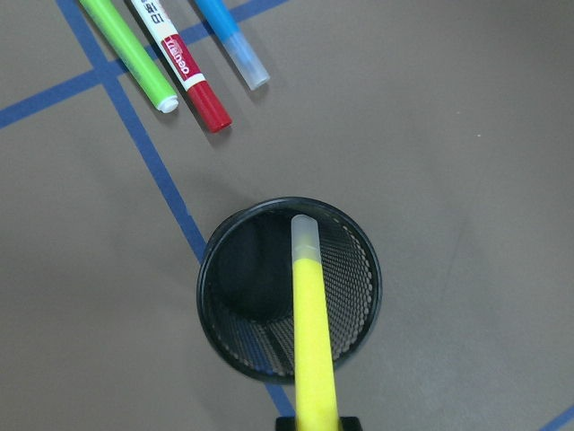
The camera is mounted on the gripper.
- Could you tell me how long the red cap is in the real world in centimeters? A rough figure will do. Number only.
= 3
- Compute the depth of the red cap in camera coordinates. Use centimeters. A rough figure will do. Number only.
= 27
